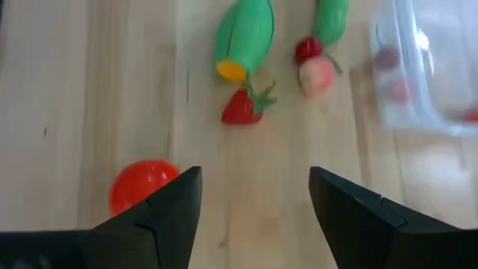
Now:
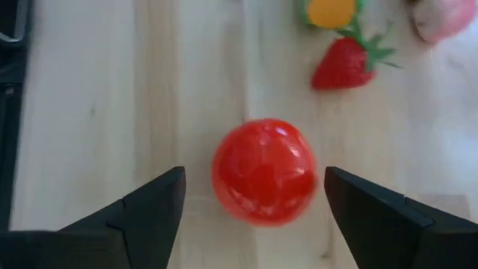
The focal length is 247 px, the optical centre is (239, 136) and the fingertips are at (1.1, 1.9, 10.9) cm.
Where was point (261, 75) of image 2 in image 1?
[185, 111]
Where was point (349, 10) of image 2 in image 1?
[244, 71]
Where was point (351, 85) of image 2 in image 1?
[247, 122]
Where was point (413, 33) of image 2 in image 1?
[298, 86]
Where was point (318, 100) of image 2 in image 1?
[225, 131]
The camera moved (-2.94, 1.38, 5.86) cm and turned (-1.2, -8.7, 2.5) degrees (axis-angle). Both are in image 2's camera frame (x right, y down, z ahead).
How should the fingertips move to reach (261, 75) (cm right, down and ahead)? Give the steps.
Match in image 1: (185, 111)
Lens distortion: small
Without the rotation = (185, 111) rotated by (1.2, 8.7, -2.5) degrees = (222, 108)
Parallax in x = 222 - 261 = -39 px
Pixels from centre = 222 - 239 = -17 px
Depth = (focal length * move right - pixels from centre * move ahead) / parallax = (247 * (-2.94) - (-17) * 5.86) / (-39) = (-726.18 - (-99.62)) / (-39) = -626.56 / (-39) = 16.1 cm
Right of the camera = (x - centre x) * depth / focal length = (261 - 239) * 16.1 / 247 = 1.4 cm
Down from the camera = (y - centre y) * depth / focal length = (75 - 136) * 16.1 / 247 = -4.0 cm
From the fingertips = (right, down, depth) - fingertips = (1.4, -4.0, 16.1) - (1.1, 1.9, 10.9) = (0.3, -5.9, 5.2) cm
Between the fingers? no
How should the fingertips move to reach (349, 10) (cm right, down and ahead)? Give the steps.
Match in image 1: (244, 71)
Lens distortion: small
Without the rotation = (244, 71) rotated by (1.2, 8.7, -2.5) degrees = (279, 63)
Parallax in x = 279 - 349 = -70 px
Pixels from centre = 279 - 239 = 40 px
Depth = (focal length * move right - pixels from centre * move ahead) / parallax = (247 * (-2.94) - 40 * 5.86) / (-70) = (-726.18 - 234.4) / (-70) = -960.58 / (-70) = 13.7 cm
Right of the camera = (x - centre x) * depth / focal length = (349 - 239) * 13.7 / 247 = 6.1 cm
Down from the camera = (y - centre y) * depth / focal length = (10 - 136) * 13.7 / 247 = -7.0 cm
From the fingertips = (right, down, depth) - fingertips = (6.1, -7.0, 13.7) - (1.1, 1.9, 10.9) = (5.0, -8.9, 2.8) cm
Between the fingers? no
